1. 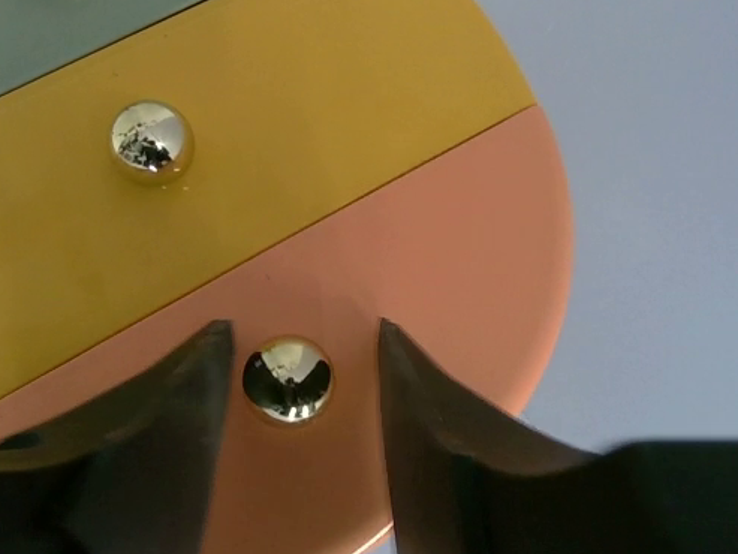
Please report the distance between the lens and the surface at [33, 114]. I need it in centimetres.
around 15.5 cm
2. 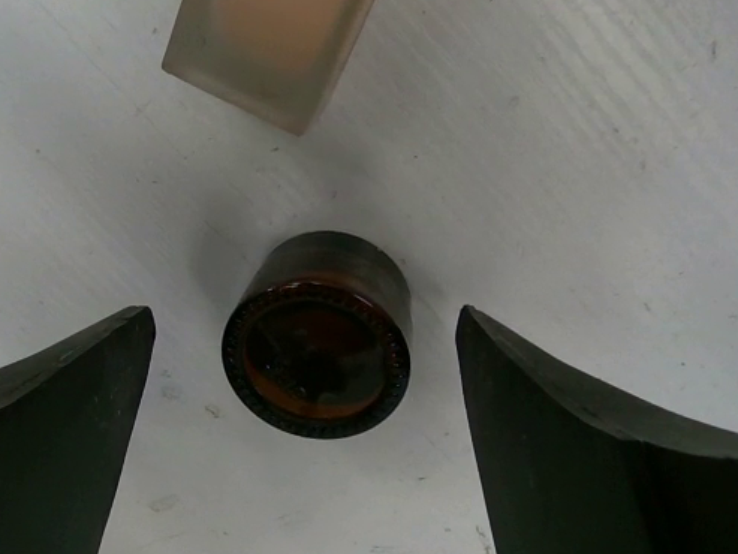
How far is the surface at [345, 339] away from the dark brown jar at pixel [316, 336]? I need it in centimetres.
around 0.7 cm
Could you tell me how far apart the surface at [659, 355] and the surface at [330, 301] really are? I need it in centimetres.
around 9.6 cm
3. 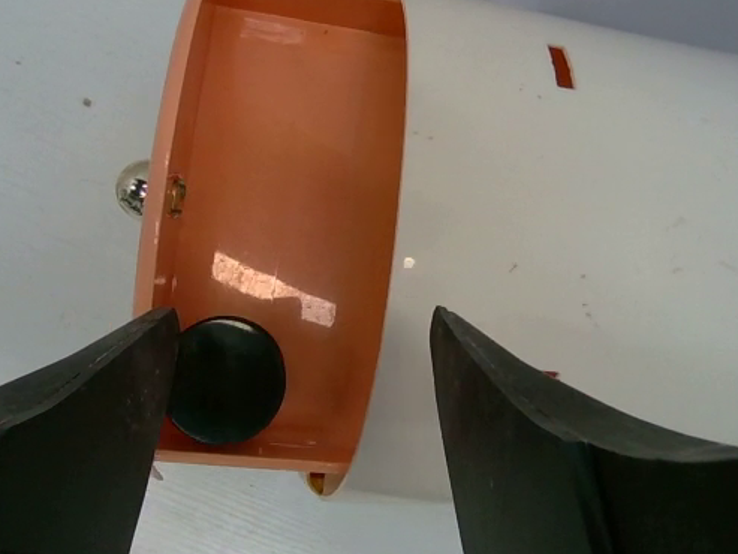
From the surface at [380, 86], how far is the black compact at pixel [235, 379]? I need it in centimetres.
around 12.7 cm
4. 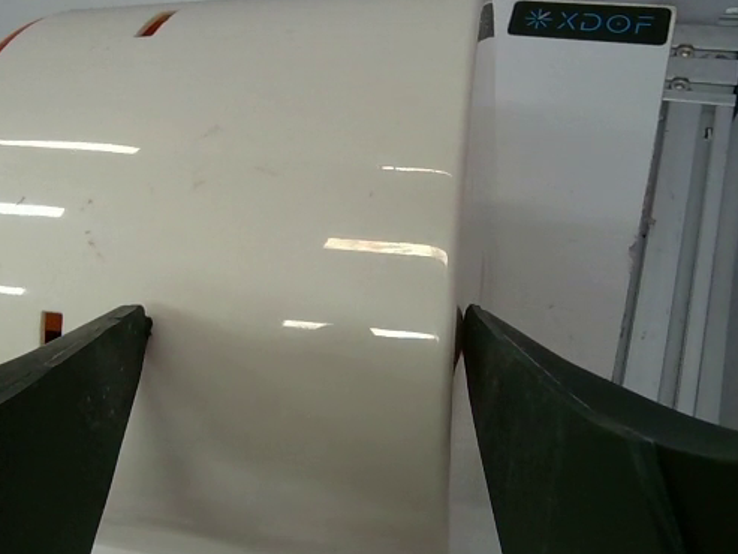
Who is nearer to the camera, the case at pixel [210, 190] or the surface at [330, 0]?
the case at pixel [210, 190]
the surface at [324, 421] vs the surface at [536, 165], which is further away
the surface at [536, 165]
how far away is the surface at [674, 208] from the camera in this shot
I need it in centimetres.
around 40.0 cm
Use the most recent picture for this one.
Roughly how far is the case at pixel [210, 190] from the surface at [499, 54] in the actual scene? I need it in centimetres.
around 36.2 cm
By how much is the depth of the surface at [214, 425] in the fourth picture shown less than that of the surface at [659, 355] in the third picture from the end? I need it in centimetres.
2.3 cm
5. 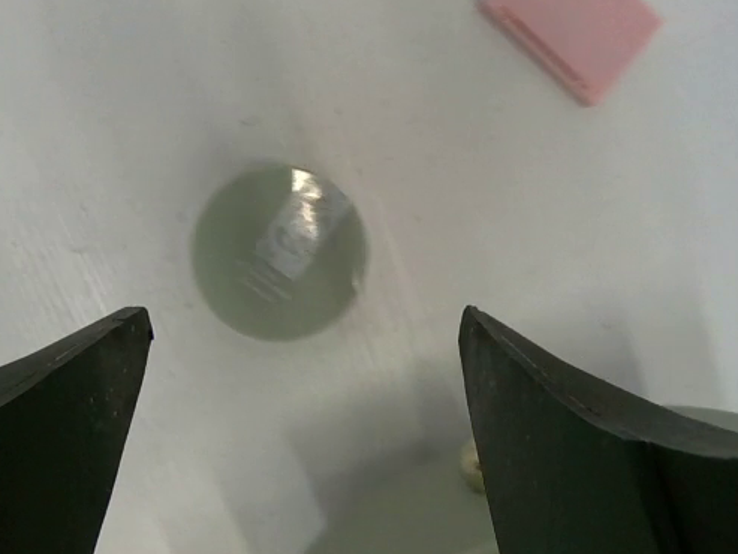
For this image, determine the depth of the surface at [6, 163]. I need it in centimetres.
around 24.6 cm
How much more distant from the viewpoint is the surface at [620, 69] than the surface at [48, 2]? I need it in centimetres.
around 4.3 cm
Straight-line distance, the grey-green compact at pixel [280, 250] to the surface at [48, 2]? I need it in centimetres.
around 14.7 cm
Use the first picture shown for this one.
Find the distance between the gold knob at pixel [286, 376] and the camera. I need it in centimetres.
around 14.0 cm
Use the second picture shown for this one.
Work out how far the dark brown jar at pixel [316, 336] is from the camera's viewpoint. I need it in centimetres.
around 13.8 cm
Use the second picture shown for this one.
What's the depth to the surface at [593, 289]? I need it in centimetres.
around 15.9 cm
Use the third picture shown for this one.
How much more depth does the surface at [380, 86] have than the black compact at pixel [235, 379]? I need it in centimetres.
around 3.7 cm
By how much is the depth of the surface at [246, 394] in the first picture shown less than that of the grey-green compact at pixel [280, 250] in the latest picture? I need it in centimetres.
10.6 cm
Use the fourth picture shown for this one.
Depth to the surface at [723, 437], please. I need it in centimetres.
around 7.7 cm
